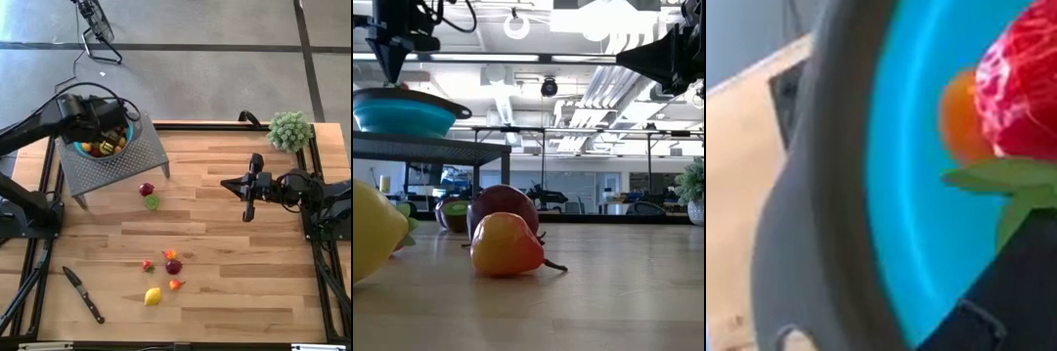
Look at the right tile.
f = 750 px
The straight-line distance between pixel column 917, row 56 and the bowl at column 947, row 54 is 0.9 centimetres.
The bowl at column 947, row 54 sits 19.9 centimetres from the camera.
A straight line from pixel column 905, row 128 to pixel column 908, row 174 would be 1.2 centimetres long.
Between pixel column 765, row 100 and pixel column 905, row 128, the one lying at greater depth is pixel column 765, row 100.
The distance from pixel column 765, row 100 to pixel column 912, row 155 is 29.4 centimetres.
